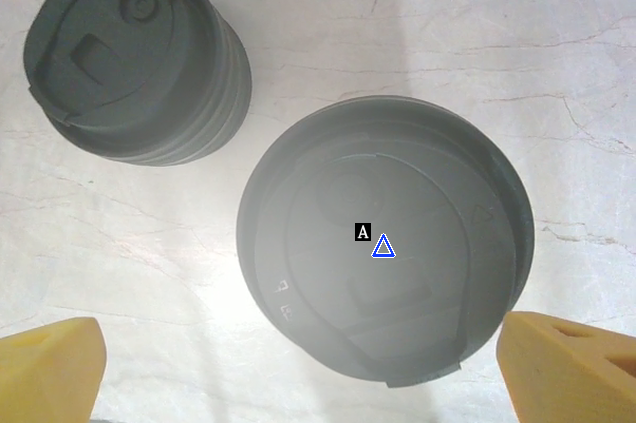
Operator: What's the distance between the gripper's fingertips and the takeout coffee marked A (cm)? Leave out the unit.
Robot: 4.5
